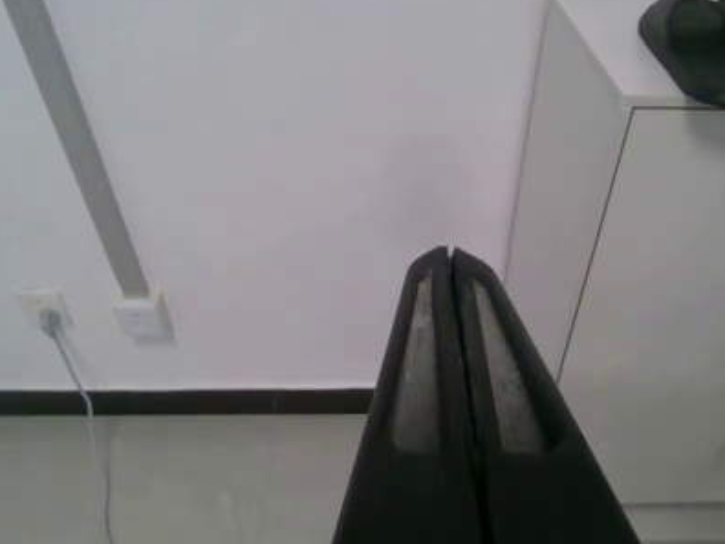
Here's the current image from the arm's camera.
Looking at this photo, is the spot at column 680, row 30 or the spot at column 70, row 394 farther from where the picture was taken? the spot at column 70, row 394
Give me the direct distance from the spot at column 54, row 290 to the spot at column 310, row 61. approx. 446 mm
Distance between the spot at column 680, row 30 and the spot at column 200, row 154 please approx. 461 mm
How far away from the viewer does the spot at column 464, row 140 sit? approx. 629 mm
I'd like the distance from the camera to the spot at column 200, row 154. approx. 643 mm
